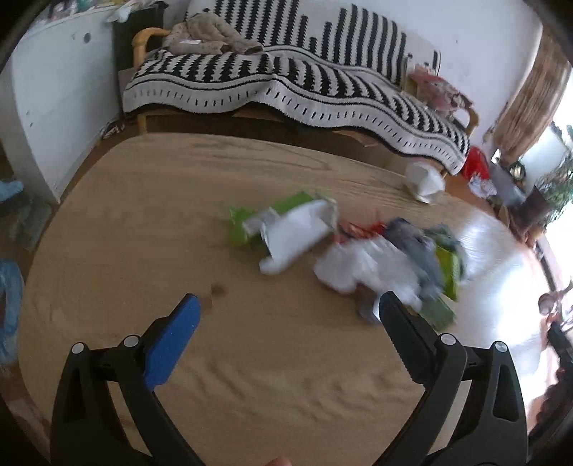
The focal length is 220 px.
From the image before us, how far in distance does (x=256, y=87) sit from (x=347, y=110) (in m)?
0.35

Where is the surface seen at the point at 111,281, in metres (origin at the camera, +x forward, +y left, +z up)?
(0.186, 0.200, -0.055)

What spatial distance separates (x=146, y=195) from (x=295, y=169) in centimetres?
23.6

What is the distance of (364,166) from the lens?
40.5 centimetres

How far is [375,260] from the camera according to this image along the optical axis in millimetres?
214

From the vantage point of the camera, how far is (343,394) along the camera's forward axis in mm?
174

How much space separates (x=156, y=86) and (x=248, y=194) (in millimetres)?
727

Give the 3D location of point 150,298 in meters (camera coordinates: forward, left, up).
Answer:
(0.191, 0.143, -0.068)

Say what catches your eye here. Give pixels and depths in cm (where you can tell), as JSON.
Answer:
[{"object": "round wooden table", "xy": [150, 229], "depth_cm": 23.5}, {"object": "white cabinet", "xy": [54, 100]}, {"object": "crumpled white bag", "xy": [424, 179], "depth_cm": 34.3}, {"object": "black-and-white striped blanket", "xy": [287, 82], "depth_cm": 65.1}]

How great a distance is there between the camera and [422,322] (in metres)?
0.08

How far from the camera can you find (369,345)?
0.21 meters

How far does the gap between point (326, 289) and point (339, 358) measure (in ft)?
0.26

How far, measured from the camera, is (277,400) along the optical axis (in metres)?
0.16

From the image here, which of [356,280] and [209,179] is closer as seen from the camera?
[356,280]

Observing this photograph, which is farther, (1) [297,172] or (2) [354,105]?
(2) [354,105]

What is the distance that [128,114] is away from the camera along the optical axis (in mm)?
666

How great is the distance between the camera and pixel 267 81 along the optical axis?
638 millimetres

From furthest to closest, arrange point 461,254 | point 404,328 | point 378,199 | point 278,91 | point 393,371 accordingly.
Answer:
point 278,91 → point 378,199 → point 461,254 → point 393,371 → point 404,328
